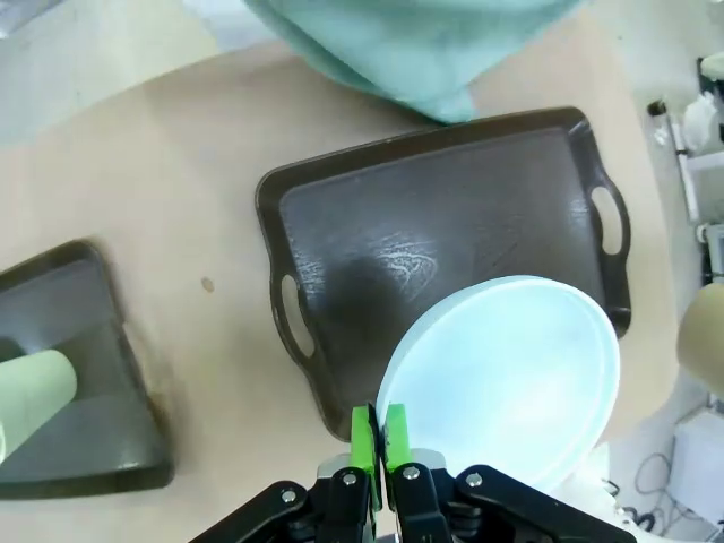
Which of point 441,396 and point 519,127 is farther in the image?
point 519,127

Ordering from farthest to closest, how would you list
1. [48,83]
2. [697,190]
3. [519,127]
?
[697,190] > [48,83] > [519,127]

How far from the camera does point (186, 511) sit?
0.41 m

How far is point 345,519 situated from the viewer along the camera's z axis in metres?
0.09

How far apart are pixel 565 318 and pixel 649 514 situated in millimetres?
2341

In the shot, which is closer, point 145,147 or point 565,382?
point 565,382

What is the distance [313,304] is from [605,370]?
303mm

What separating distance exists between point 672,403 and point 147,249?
2081 mm

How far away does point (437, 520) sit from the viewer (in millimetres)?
83

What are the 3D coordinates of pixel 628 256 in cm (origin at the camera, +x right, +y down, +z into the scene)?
(37.1, -3.2, 47.4)

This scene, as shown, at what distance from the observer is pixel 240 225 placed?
1.311ft

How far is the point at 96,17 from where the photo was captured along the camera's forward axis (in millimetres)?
1016

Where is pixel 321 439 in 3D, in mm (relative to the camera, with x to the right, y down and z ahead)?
(-39, 179, 436)

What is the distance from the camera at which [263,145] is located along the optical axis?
39.7 cm

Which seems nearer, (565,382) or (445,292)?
(565,382)

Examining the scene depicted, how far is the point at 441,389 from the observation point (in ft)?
0.51

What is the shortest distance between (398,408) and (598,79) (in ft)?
1.89

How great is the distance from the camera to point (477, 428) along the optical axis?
6.39 inches

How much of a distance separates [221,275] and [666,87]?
2099 millimetres

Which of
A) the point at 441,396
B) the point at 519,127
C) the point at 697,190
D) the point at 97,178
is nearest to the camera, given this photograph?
the point at 441,396

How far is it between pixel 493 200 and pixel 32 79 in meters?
1.53

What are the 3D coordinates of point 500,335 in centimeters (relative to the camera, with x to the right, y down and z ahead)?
(5.6, 2.1, 15.1)

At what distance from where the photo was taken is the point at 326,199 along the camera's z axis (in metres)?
0.41
